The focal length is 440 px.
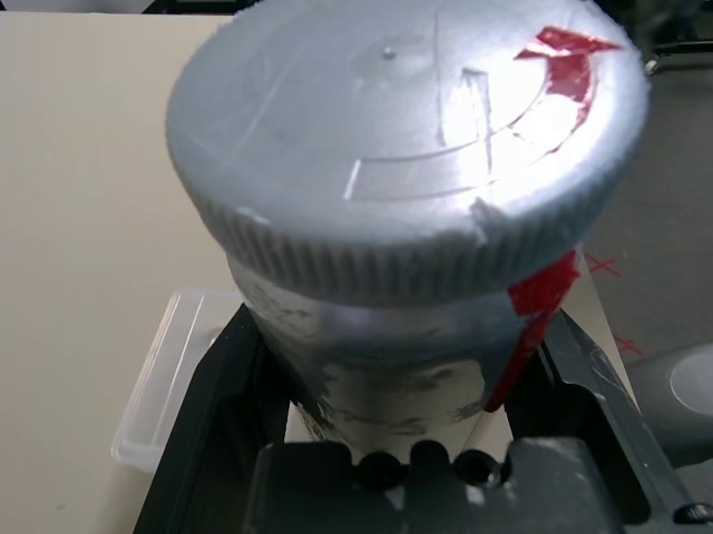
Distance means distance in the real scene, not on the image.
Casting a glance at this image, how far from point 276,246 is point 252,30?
1.50 inches

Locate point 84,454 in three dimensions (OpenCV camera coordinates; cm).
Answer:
(-14.1, 9.6, 22.6)

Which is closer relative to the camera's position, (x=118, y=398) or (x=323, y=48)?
(x=323, y=48)

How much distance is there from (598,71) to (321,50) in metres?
0.037

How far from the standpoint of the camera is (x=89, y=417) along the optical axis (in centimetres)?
23.9

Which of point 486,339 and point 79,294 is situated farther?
point 79,294

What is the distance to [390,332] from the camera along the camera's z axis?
0.062 meters

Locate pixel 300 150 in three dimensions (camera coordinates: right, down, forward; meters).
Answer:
(-0.007, -0.015, 0.055)

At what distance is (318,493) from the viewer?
60 mm

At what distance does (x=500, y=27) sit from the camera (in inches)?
2.44

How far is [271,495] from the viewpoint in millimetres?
60

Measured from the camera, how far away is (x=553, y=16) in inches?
2.40

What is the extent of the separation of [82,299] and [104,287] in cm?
1.5

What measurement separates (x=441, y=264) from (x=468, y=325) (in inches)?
0.61

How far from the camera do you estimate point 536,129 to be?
0.053m

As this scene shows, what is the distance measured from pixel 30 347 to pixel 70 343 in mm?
23

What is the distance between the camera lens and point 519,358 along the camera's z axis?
0.258 ft

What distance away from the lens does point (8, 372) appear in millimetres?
257

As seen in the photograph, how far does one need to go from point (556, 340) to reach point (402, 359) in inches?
1.42

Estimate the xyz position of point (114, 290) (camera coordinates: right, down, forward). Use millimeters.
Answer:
(-166, 14, 301)

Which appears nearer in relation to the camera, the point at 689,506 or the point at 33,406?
the point at 689,506
